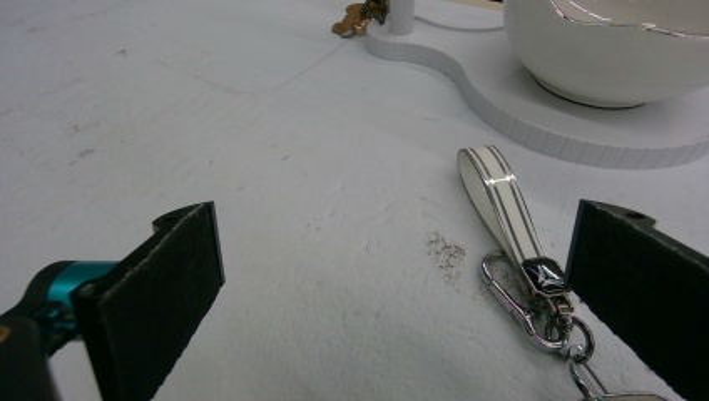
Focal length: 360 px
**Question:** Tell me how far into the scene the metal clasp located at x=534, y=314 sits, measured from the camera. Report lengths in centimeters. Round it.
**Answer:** Estimated at 14 cm.

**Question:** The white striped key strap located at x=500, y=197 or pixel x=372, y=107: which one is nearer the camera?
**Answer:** The white striped key strap located at x=500, y=197, I think.

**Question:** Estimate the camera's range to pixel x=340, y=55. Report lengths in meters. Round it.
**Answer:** The depth is 0.30 m.

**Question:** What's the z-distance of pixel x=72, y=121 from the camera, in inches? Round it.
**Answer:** 10 in.

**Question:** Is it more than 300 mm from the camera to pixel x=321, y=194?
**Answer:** No.

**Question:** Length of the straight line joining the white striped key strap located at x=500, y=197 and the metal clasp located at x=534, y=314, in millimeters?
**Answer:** It comes to 53 mm.

